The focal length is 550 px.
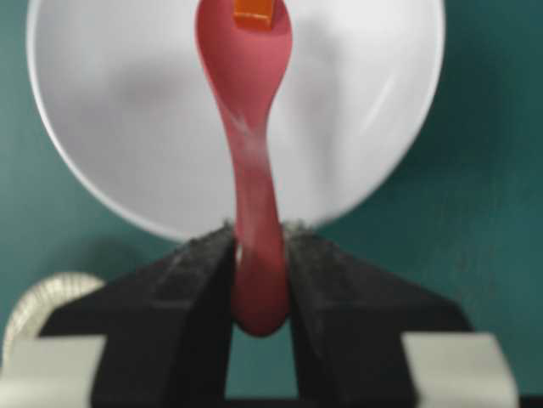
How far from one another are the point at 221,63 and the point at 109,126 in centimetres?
8.3

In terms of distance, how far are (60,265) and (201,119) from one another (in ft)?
0.321

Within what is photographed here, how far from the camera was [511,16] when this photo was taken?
0.873ft

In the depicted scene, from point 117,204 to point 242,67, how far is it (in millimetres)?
71

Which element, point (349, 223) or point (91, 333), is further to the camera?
point (349, 223)

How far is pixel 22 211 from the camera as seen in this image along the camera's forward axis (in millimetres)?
270

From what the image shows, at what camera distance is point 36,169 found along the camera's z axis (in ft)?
0.893

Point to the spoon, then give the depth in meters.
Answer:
(255,188), 0.160 meters

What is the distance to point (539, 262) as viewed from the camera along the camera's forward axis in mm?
253

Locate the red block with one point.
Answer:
[255, 9]

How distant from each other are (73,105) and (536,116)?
210mm

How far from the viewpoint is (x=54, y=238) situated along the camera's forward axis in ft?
0.879

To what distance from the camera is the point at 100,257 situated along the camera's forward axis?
0.871 feet

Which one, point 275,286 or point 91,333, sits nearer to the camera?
point 91,333

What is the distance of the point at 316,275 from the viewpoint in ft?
0.349

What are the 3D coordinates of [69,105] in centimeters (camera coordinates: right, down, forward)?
(-8.2, -4.4, 22.7)

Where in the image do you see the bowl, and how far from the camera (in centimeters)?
(356, 102), 24.6 centimeters

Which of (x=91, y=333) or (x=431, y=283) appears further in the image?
(x=431, y=283)

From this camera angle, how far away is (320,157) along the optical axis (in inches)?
9.75

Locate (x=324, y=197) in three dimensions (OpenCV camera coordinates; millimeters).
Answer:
(23, -6, 223)
